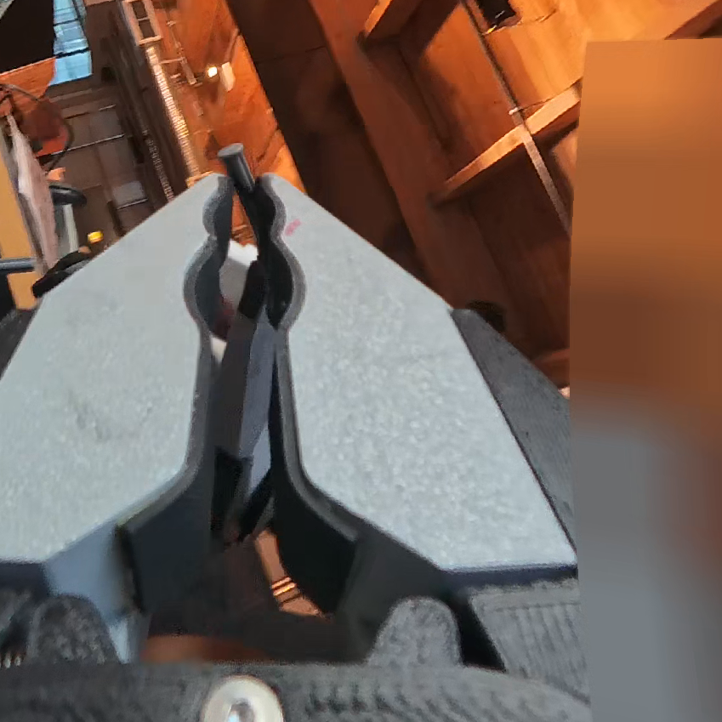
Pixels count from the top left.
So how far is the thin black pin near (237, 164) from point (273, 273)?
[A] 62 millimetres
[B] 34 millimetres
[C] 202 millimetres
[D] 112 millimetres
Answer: B
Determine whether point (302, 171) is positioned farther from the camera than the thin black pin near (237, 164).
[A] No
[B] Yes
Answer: B
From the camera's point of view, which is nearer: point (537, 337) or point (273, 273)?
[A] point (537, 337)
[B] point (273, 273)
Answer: B
